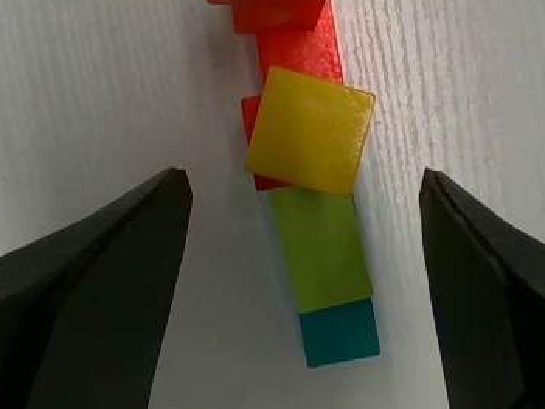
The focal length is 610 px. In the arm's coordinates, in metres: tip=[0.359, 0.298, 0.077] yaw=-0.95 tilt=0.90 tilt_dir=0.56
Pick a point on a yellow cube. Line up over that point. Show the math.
Yellow cube: pixel (309, 131)
Spot straight below the gripper: (303, 185)
Offset right in the image ~ 0.001 m
Offset up in the image ~ 0.013 m
Image right, in the arm's axes = (cos(yaw), sin(yaw)) = (cos(-0.95), sin(-0.95)) = (0.582, -0.813)
Image up, in the arm's axes = (-sin(yaw), cos(yaw)) = (0.813, 0.582)
Move = offset right * image right + offset up * image up = 0.001 * (0.582, -0.813) + 0.013 * (0.813, 0.582) = (0.011, 0.007) m
Goal = tip + move = (0.359, 0.298) + (0.011, 0.007) = (0.370, 0.305) m
Length of the move = sqrt(0.011**2 + 0.007**2) = 0.013 m
Lined up before the move (within 0.02 m)? 0.013 < 0.02, so yes
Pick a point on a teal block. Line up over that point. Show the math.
Teal block: pixel (340, 333)
Spot straight below the gripper: (303, 185)
Offset right in the image ~ 0.014 m
Offset up in the image ~ -0.054 m
Image right, in the arm's axes = (cos(yaw), sin(yaw)) = (cos(-0.95), sin(-0.95)) = (0.582, -0.813)
Image up, in the arm's axes = (-sin(yaw), cos(yaw)) = (0.813, 0.582)
Move = offset right * image right + offset up * image up = 0.014 * (0.582, -0.813) + (-0.054) * (0.813, 0.582) = (-0.036, -0.043) m
Goal = tip + move = (0.359, 0.298) + (-0.036, -0.043) = (0.323, 0.255) m
Length of the move = sqrt((-0.036)**2 + (-0.043)**2) = 0.056 m
Lined up before the move (within 0.02 m)? 0.056 >= 0.02, so no
